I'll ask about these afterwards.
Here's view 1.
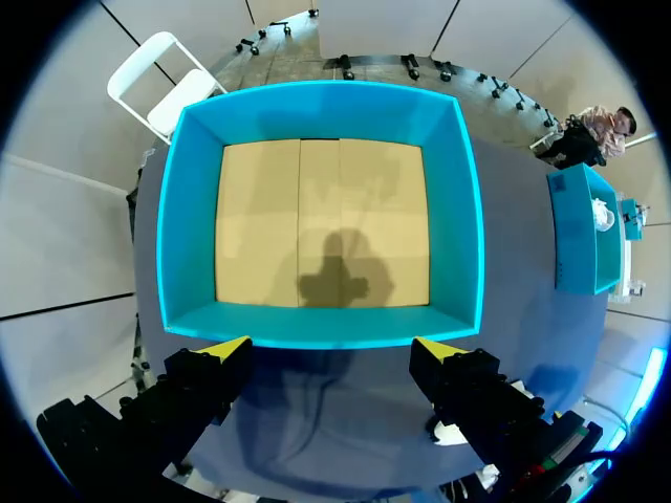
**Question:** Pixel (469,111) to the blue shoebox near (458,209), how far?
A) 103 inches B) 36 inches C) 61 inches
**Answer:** C)

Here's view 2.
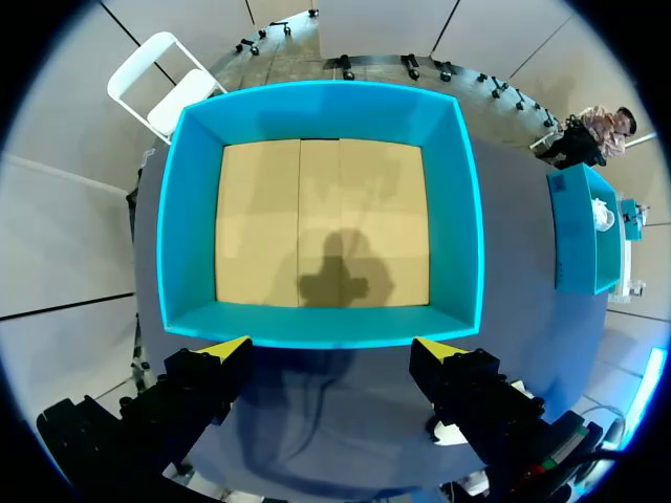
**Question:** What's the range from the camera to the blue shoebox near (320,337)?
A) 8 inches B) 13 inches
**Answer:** A)

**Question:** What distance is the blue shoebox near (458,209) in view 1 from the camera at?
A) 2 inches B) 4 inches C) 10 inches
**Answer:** C)

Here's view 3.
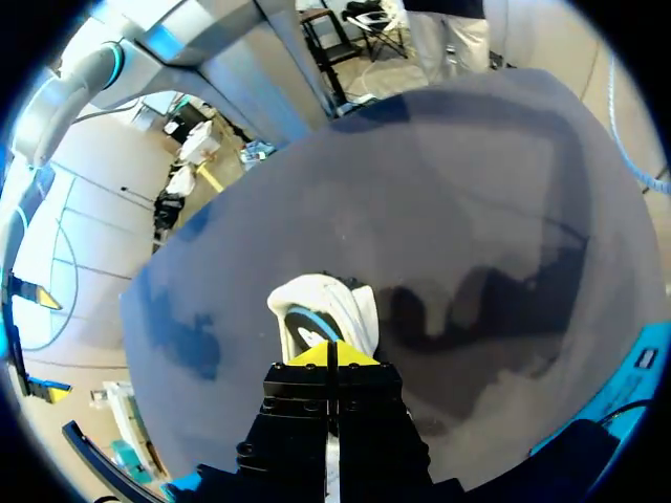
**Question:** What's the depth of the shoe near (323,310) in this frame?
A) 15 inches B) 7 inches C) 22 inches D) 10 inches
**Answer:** B)

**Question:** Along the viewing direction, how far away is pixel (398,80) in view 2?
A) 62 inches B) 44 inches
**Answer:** B)

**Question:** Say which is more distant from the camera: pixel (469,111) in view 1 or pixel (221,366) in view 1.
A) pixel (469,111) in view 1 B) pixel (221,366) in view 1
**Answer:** A)

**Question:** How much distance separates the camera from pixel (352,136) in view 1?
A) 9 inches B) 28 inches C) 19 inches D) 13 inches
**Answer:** D)

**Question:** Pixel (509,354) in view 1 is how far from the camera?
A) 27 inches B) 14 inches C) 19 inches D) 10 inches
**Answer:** B)

